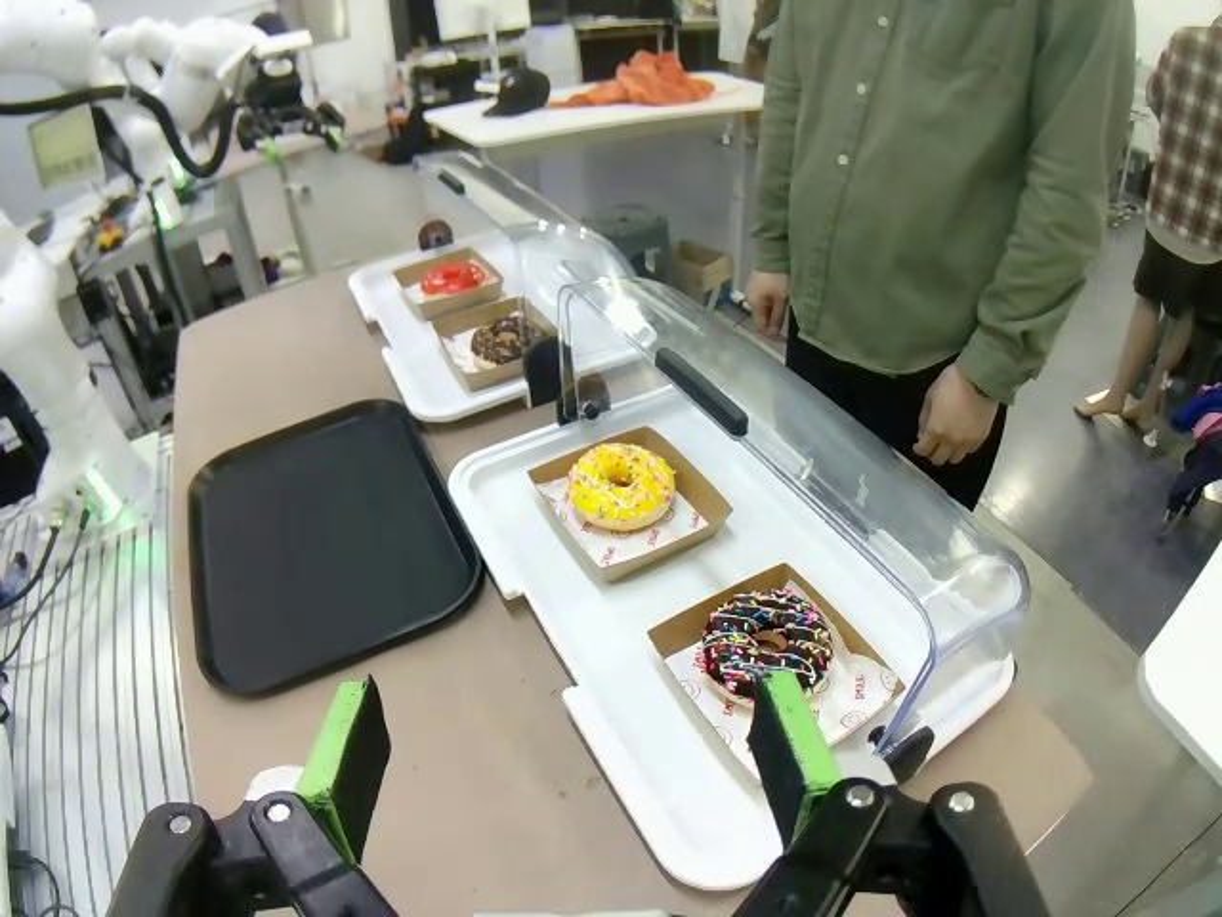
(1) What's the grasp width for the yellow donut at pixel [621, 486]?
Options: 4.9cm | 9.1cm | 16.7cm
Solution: 9.1cm
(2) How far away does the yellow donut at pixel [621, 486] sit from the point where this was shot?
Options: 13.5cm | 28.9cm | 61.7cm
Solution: 61.7cm
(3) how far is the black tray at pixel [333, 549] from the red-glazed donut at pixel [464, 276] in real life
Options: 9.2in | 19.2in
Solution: 19.2in
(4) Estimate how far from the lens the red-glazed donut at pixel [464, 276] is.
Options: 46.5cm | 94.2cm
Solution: 94.2cm
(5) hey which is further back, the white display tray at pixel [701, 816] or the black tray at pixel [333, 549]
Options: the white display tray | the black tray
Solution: the black tray
